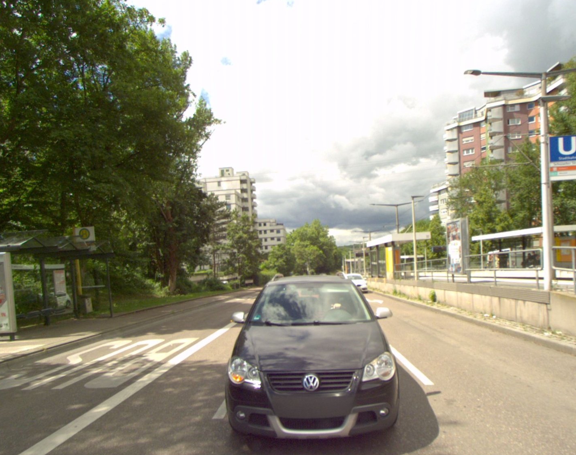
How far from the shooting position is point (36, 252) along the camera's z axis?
10773 millimetres

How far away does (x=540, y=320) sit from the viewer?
7.46 metres

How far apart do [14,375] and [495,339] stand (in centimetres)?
977

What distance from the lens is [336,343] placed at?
141 inches

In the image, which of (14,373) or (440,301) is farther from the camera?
(440,301)

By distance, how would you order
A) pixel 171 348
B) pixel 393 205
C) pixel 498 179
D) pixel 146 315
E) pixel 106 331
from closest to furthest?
pixel 171 348
pixel 106 331
pixel 146 315
pixel 393 205
pixel 498 179

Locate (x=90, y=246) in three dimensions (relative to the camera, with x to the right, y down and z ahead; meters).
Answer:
(-6.84, 0.73, 13.20)

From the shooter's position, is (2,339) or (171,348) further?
(2,339)

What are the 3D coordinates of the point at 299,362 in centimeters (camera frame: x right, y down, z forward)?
(11, 124, 323)

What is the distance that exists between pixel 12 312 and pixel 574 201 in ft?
163

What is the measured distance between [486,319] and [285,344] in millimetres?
8347

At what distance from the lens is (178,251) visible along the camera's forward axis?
28.4 m

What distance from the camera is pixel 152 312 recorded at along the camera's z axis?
1639cm

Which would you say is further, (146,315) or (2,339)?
(146,315)

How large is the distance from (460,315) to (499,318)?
1.85 metres

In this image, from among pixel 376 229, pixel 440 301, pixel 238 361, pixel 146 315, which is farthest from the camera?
pixel 376 229

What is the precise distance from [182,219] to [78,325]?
1730 centimetres

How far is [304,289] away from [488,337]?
19.0 feet

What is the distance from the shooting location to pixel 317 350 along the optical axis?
3.39 m

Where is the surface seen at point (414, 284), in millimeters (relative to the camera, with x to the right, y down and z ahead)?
(6089, 2754, 17221)

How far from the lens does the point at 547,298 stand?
281 inches

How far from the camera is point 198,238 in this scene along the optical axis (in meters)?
27.7

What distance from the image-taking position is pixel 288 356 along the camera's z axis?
3311mm
